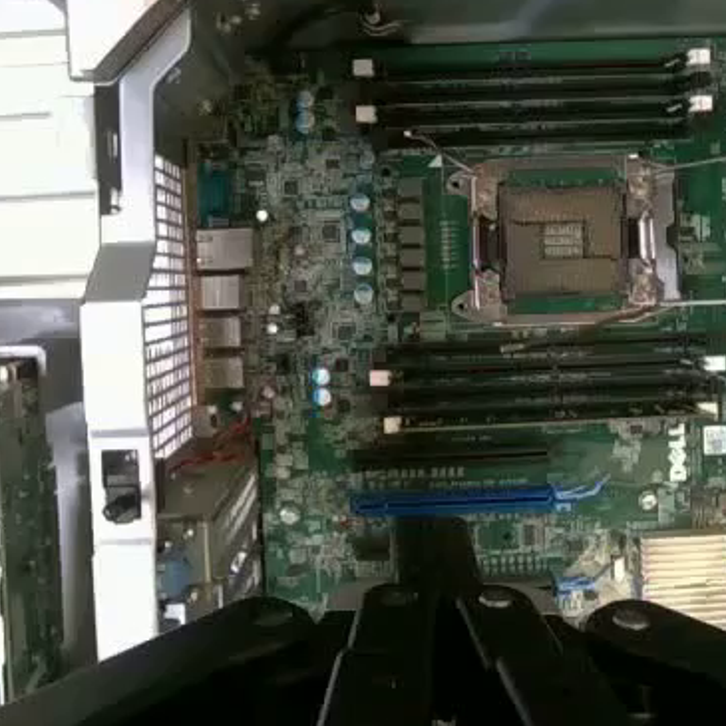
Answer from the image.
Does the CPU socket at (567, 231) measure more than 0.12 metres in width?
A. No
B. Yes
A
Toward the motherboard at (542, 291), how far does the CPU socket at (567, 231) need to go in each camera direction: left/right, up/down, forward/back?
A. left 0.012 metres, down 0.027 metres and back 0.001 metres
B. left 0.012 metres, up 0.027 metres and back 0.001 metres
A
